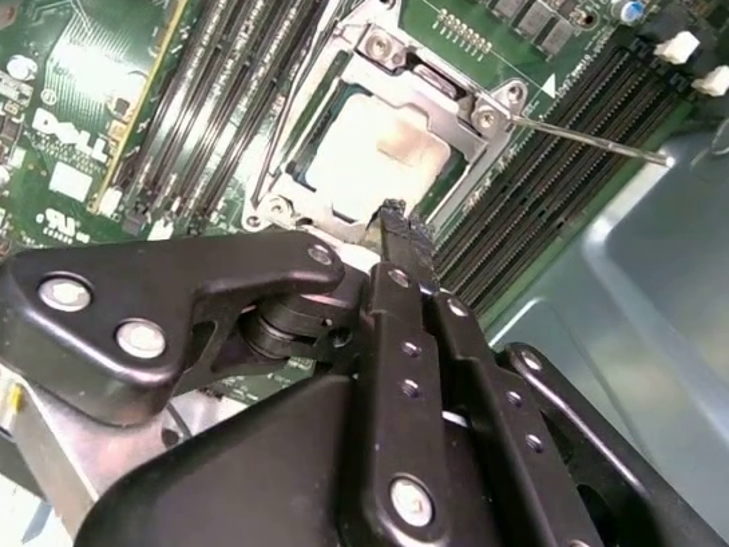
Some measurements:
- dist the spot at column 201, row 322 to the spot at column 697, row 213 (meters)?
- Somewhere around 0.175 meters.
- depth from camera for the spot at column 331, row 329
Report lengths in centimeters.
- That's 11.3 centimeters.
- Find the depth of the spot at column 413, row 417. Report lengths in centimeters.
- About 7.6 centimeters from the camera.
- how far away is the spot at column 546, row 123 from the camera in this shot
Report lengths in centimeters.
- Maybe 19.5 centimeters.
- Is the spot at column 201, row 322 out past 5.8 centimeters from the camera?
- Yep
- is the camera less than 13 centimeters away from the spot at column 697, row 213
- Nope
